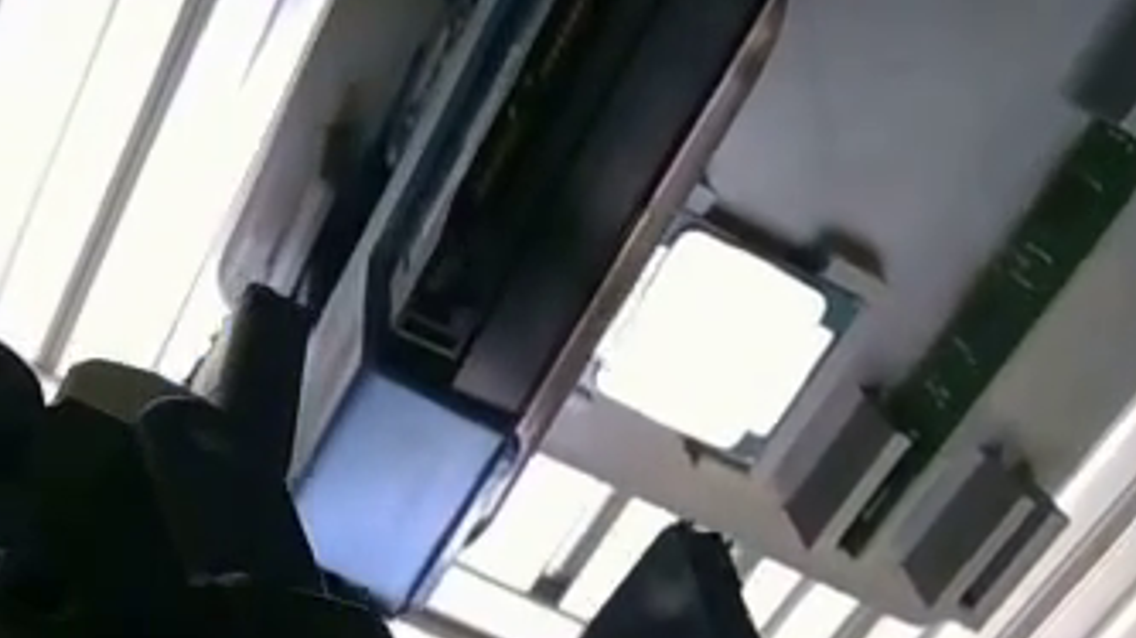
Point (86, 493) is 203 mm above the work surface.
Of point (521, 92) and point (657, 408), point (521, 92) is higher.
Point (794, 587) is 0 mm above the work surface.
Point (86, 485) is 202 mm above the work surface.
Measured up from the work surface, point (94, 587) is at 210 mm.
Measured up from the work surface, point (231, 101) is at 0 mm.
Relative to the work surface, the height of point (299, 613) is 218 mm.
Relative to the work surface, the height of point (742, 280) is 20 mm.
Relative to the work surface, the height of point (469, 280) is 153 mm.
